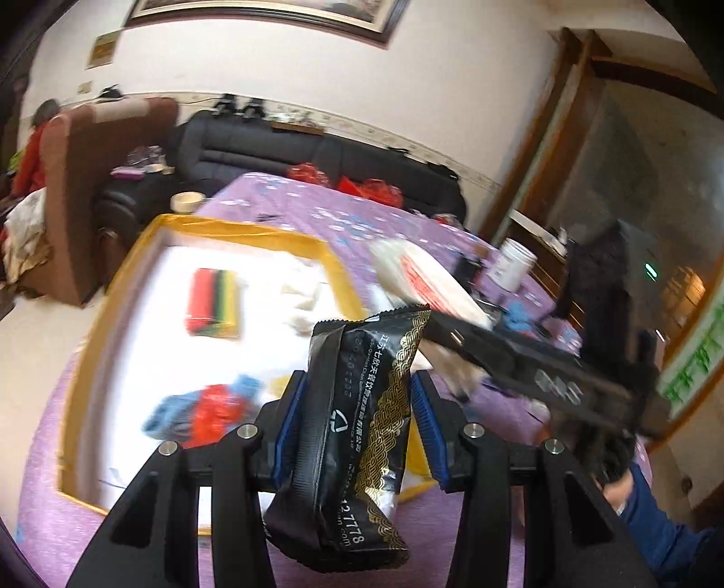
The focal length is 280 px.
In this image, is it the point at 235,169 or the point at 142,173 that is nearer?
the point at 142,173

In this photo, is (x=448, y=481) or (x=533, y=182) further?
(x=533, y=182)

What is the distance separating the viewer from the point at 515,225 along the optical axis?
1.532m

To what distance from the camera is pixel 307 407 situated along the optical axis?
3.67 inches

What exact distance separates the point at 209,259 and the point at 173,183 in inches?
47.79

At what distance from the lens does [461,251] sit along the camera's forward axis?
0.716 metres

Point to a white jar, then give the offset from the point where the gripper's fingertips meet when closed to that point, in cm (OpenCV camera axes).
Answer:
[516,265], offset (36.8, -12.7, 45.0)

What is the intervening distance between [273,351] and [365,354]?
0.158 meters

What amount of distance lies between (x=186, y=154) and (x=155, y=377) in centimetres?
154.7

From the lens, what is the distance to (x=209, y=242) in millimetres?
305

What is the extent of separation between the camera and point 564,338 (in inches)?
21.27

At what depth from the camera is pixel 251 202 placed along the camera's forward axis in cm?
48.6

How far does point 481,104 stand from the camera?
146.4cm

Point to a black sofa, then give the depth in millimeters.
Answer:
[317, 154], 1345 millimeters

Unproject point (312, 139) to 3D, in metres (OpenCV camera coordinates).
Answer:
(-0.267, -0.912, 1.333)

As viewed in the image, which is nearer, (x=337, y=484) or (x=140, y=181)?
(x=337, y=484)

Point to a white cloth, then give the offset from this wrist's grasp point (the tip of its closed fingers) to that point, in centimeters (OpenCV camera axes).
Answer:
(308, 299), offset (-5.6, -4.0, 16.4)

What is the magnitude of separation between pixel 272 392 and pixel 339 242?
1.086 ft

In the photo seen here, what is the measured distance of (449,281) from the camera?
16.9cm

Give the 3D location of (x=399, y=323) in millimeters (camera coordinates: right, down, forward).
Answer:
(16, 8, 111)

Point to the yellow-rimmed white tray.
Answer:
(253, 230)
